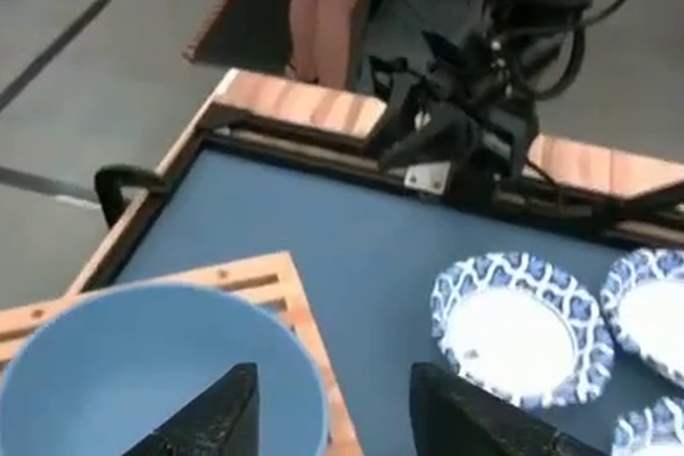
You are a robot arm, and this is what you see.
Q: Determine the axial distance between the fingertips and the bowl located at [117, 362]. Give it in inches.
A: 8 in forward.
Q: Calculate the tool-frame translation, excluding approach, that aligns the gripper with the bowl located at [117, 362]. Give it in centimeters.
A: The gripper should go 11 cm to the left and 10 cm down.
